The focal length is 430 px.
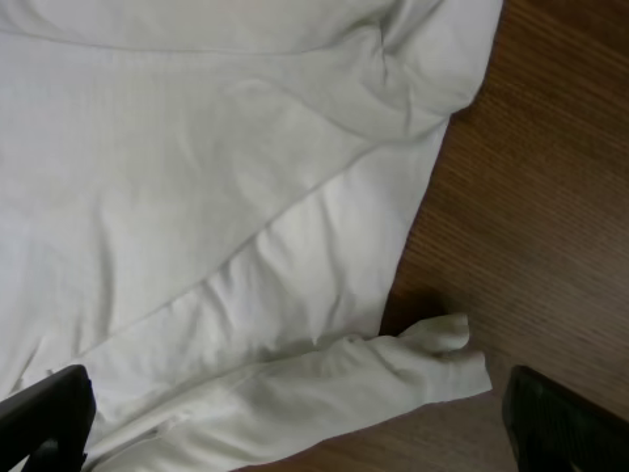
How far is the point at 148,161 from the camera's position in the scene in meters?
0.153

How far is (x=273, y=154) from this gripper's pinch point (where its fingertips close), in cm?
9.4

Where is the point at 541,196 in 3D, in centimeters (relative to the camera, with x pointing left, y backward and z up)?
(-10.0, -19.0, 1.8)

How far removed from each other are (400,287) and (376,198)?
0.046 metres

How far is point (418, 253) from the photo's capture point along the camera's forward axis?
19.5 centimetres

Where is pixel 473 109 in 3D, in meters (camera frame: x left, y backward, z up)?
(-0.066, -0.177, 0.052)

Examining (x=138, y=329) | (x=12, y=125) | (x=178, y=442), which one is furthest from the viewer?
(x=178, y=442)

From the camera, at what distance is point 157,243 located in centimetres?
16.4

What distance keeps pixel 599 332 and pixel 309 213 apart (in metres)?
0.157

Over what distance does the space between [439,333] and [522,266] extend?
52 mm

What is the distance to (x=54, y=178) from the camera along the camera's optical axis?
0.155 m

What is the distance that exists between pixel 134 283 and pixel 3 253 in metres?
0.053

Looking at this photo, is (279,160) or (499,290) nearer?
(279,160)

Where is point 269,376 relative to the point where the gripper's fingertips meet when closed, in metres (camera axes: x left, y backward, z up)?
(0.017, -0.096, -0.030)

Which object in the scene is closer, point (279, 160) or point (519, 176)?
point (279, 160)

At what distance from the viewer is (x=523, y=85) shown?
17.5cm

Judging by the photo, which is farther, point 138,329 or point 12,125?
point 138,329

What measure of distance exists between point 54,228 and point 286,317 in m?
0.102

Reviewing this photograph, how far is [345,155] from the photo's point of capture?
172mm

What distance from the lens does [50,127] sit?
150mm

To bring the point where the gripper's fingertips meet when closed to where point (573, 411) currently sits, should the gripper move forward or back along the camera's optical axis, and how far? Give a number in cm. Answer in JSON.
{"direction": "back", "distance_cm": 2.1}

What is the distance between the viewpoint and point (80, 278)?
0.548ft

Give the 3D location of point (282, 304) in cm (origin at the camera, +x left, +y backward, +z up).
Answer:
(1.5, -19.2, -3.1)

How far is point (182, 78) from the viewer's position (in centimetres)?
14.5

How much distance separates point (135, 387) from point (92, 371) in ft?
0.066

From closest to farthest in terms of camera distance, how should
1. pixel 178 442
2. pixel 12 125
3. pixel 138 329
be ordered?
pixel 12 125, pixel 138 329, pixel 178 442

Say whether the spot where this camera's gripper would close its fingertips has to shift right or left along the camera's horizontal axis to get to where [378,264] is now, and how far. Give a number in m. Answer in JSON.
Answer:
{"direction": "right", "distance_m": 0.032}
